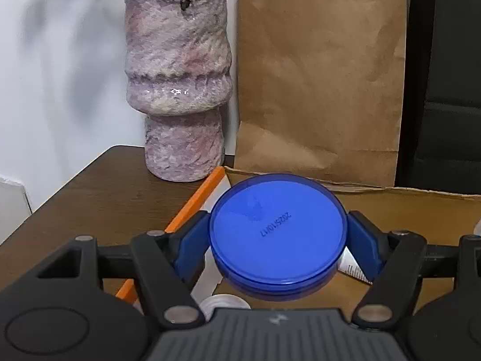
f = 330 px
Operator: Would the brown paper bag @ x=319, y=31 have to move rightward in the picture to reach its centre?
Robot: no
Operator: The brown paper bag @ x=319, y=31 should sit in the middle of the final image. Adding canvas is not allowed, only trimming: which side, left or right?
Robot: left
